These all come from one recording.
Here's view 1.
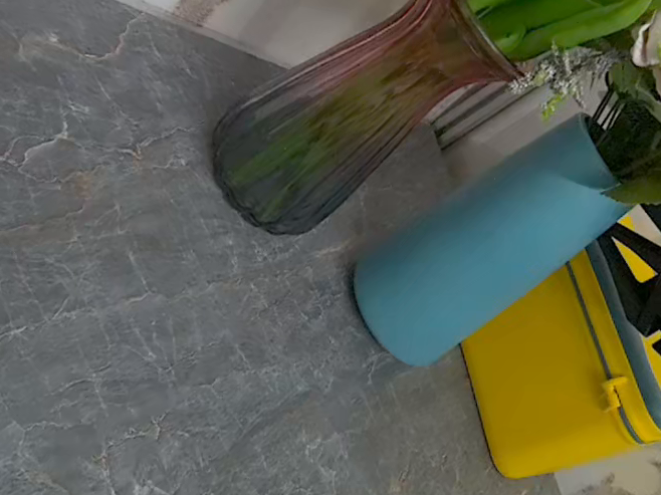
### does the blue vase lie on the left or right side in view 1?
Right.

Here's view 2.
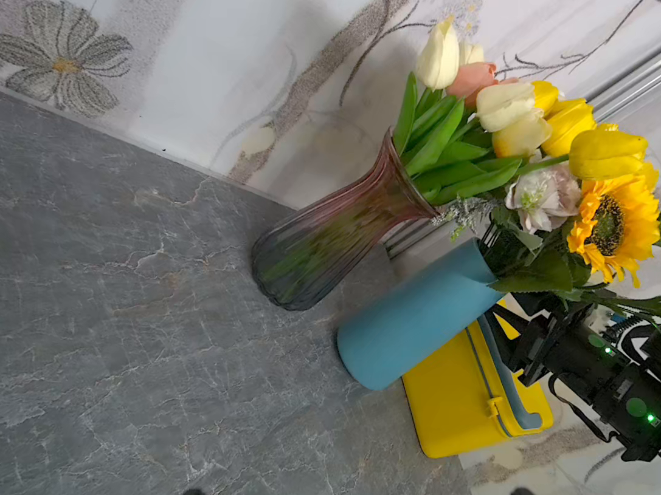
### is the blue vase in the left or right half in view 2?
Right.

